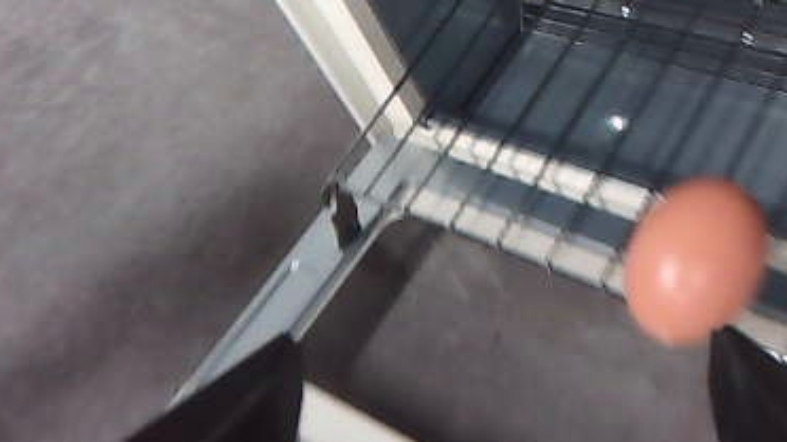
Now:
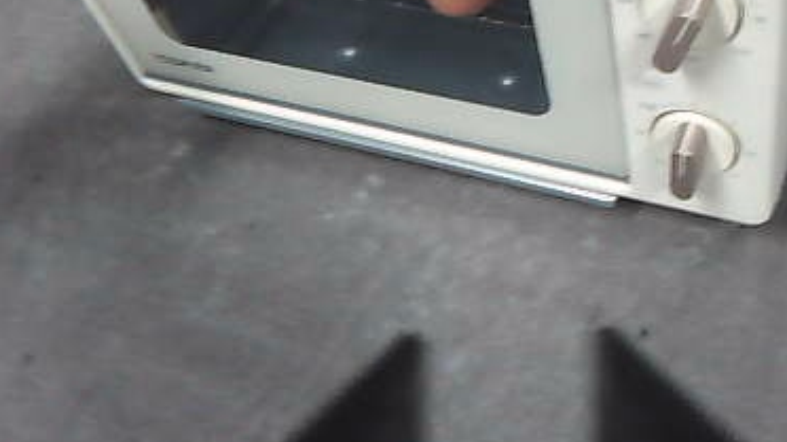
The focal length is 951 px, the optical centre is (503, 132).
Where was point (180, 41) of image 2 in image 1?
[423, 113]
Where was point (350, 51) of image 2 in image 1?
[614, 121]
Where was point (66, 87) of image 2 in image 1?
[294, 138]
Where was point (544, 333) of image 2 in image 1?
out of view
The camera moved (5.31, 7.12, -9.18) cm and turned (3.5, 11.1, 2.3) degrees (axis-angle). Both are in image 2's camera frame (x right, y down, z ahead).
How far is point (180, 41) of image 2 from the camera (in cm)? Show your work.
Match in image 1: (423, 113)
Lens distortion: small
With the camera's turn undone = (423, 113) rotated by (-3.5, -11.1, -2.3) degrees = (232, 179)
Disparity in y = 179 - 41 = 138 px
Pixels from centre = 179 - 132 = 47 px
Depth = (focal length * move down - pixels from centre * move ahead) / disparity = (951 * 7.12 - 47 * (-9.18)) / 138 = (6771.12 - (-431.46)) / 138 = 7202.58 / 138 = 52.2 cm
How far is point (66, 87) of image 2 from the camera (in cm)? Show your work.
Match in image 1: (294, 138)
Lens distortion: small
With the camera's turn undone = (294, 138) rotated by (-3.5, -11.1, -2.3) degrees = (90, 211)
Disparity in y = 211 - 87 = 124 px
Pixels from centre = 211 - 132 = 79 px
Depth = (focal length * move down - pixels from centre * move ahead) / disparity = (951 * 7.12 - 79 * (-9.18)) / 124 = (6771.12 - (-725.22)) / 124 = 7496.34 / 124 = 60.5 cm
